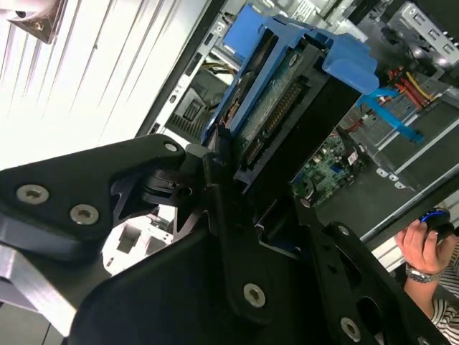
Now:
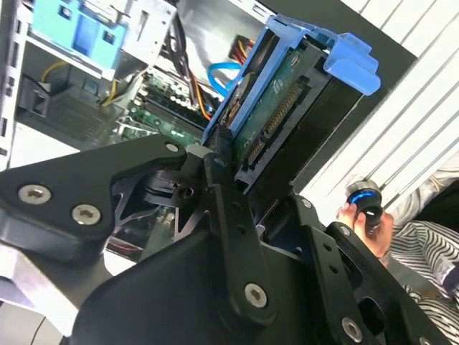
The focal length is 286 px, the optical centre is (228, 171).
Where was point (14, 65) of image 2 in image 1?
[186, 75]
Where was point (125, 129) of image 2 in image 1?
hidden
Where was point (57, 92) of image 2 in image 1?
hidden
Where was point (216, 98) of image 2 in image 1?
hidden
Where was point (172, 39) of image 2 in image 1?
hidden
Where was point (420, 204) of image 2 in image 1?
hidden
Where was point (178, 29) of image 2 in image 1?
hidden
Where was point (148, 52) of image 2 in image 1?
hidden
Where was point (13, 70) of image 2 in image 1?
[184, 79]
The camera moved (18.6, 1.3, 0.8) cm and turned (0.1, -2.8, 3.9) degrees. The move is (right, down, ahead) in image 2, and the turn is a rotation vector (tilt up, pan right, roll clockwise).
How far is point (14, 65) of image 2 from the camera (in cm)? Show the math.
Match in image 1: (186, 75)
Lens distortion: small
Without the rotation = (186, 75) rotated by (-0.1, 2.8, -3.9) degrees = (194, 79)
Shift in x = 194 - 14 = 180 px
Pixels from centre = 194 - 228 = -34 px
Depth = (focal length * move right - pixels from centre * move ahead) / shift = (286 * 18.6 - (-34) * 0.8) / 180 = (5319.6 - (-27.2)) / 180 = 5346.8 / 180 = 29.7 cm
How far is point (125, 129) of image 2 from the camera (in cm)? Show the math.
Match in image 1: hidden, so can't triangulate
Depth by eye: about 48.5 cm
